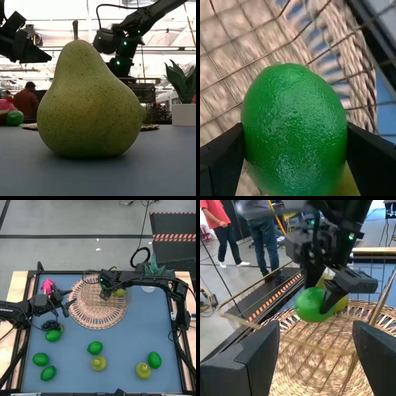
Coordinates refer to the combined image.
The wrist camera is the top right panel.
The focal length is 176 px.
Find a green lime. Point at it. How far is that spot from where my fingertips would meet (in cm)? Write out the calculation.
Where the fingertips would meet: at (292, 128), depth ≈ 10.9 cm
Green lime: at (294, 125), depth ≈ 8.1 cm
Forward = object depth − fingertip depth = 8.1 − 10.9 = -2.8 cm
Right of the fingertips ≈ -0.2 cm
Down from the fingertips ≈ -0.6 cm
Straight-line distance = √(forward² + right² + down²) = √((-2.8)² + (-0.2)² + (-0.6)²) = 2.9 cm
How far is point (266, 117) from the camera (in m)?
0.085
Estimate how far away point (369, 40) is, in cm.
19.2
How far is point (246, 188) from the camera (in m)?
0.165
